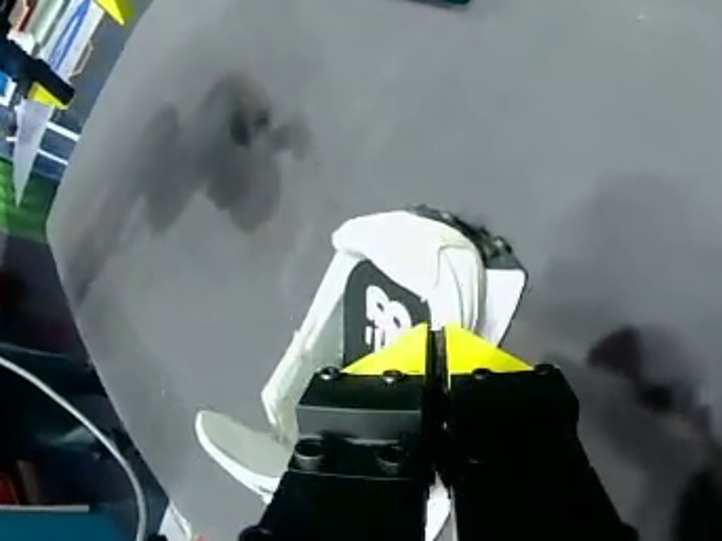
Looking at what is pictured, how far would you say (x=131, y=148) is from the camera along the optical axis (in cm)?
61.4

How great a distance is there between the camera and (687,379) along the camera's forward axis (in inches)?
8.25

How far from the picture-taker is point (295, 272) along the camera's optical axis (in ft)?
1.250

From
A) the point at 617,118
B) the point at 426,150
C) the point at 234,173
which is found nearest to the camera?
the point at 617,118

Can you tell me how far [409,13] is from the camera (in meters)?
0.354

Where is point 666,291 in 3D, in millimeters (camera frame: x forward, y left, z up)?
(222, -178, -22)

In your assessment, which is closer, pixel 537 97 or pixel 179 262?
pixel 537 97

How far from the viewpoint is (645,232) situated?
9.16 inches

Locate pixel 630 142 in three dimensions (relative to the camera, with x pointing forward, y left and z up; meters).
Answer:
(0.241, -0.173, 0.077)

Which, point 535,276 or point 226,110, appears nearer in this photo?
point 535,276

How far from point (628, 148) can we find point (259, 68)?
0.394m

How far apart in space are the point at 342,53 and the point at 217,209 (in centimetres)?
20.6

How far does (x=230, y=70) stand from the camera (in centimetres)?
49.4

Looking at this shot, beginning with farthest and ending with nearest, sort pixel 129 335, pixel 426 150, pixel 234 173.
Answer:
pixel 129 335 > pixel 234 173 > pixel 426 150

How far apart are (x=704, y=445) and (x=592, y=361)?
96mm

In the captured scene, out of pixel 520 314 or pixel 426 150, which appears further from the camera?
pixel 426 150

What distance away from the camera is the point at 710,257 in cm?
20.8

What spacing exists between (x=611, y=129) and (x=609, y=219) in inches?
2.46

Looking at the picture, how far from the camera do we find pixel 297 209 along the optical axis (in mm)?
390

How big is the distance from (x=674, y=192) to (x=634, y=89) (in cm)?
7.8

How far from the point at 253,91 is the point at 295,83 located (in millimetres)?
66

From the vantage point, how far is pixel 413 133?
334 millimetres

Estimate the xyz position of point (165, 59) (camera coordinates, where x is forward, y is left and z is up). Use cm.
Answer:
(61.2, 32.9, 31.2)
